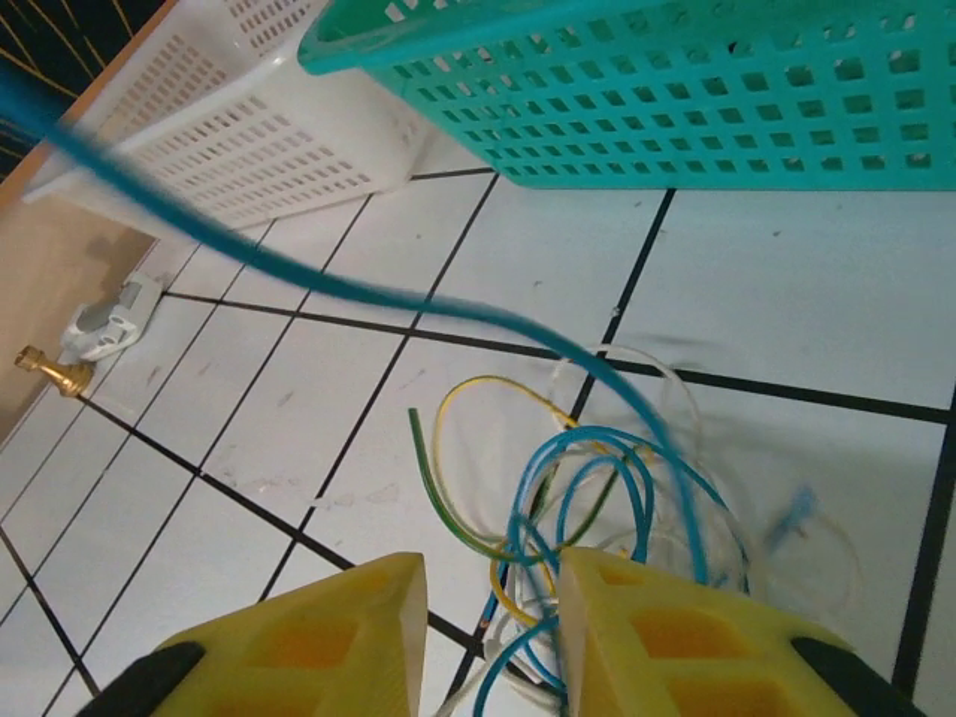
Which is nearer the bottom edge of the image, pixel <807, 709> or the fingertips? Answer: Pixel <807, 709>.
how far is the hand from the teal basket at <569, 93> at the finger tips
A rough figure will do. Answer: 0.15m.
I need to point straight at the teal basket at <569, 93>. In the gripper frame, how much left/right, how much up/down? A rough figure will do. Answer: Right by 0.03m / up by 0.07m.
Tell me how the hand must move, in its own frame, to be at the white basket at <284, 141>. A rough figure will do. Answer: Left by 0.10m / up by 0.04m / forward by 0.25m.
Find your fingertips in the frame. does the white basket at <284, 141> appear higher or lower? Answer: Higher.
